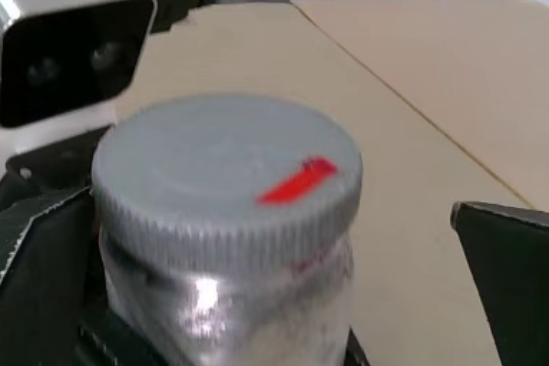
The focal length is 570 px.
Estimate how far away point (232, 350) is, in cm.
8.9
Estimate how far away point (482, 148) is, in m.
0.451
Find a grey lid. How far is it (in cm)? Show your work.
Location: (188, 177)
Endpoints: (93, 183), (360, 183)
Span in the image = 360 - 93 = 267 px
Actual span ≈ 4.3 cm
Distance from the camera = focal length * actual span / span in the image = 570 * 4.3 / 267 = 9.2 cm
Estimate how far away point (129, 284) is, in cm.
9.3
